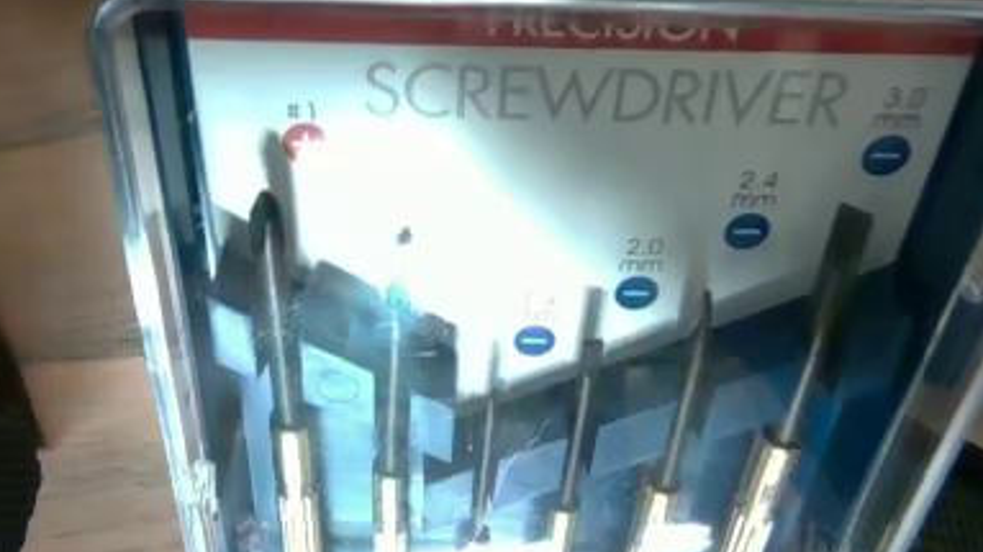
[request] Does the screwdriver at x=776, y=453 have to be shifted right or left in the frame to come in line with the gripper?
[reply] left
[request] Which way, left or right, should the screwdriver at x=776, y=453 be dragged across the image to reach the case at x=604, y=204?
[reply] left
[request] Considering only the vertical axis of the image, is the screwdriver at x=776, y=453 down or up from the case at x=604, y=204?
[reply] down
